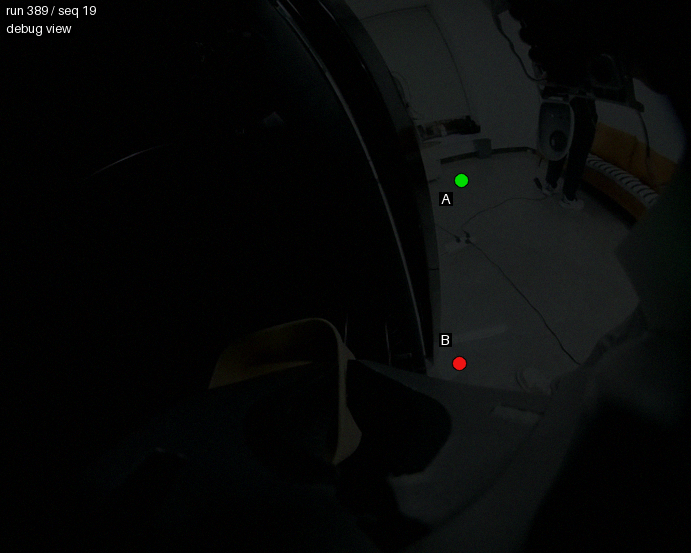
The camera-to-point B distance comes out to 60.7 cm.
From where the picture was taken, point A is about 156.0 cm away.
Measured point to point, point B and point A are 204.1 cm apart.
